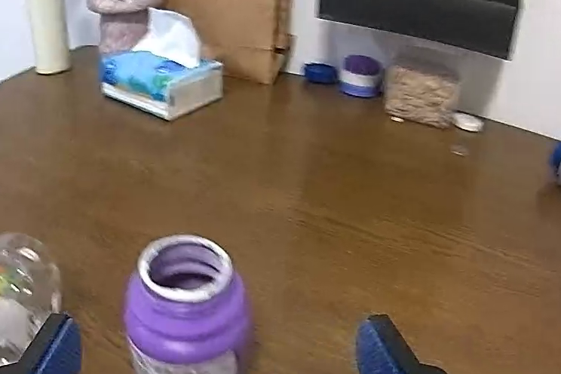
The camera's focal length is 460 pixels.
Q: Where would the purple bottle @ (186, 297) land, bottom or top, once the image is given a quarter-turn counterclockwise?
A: bottom
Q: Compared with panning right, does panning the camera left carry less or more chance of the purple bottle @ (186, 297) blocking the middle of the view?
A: more
